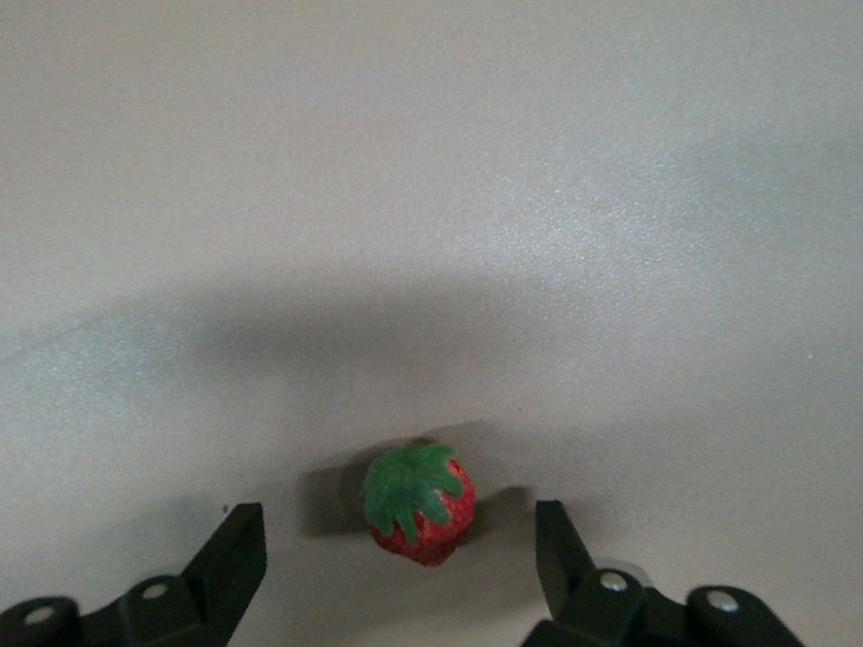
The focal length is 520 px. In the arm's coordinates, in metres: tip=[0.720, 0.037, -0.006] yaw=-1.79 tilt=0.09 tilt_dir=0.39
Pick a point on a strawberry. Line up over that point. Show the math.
Strawberry: at (421, 495)
Going straight down, the gripper lands at: (400, 515)
Offset right in the picture ~ 0.008 m
Offset up in the picture ~ 0.014 m
Picture right, in the arm's axes = (cos(yaw), sin(yaw)) = (cos(-1.79), sin(-1.79)) = (-0.217, -0.976)
Picture up, in the arm's axes = (-sin(yaw), cos(yaw)) = (0.976, -0.217)
Move = offset right * picture right + offset up * picture up = 0.008 * (-0.217, -0.976) + 0.014 * (0.976, -0.217) = (0.012, -0.011) m
Target = tip + move = (0.720, 0.037) + (0.012, -0.011) = (0.732, 0.026) m
Distance to move = sqrt(0.012**2 + (-0.011)**2) = 0.016 m
Lined up before the move (within 0.02 m)? 0.016 < 0.02, so yes
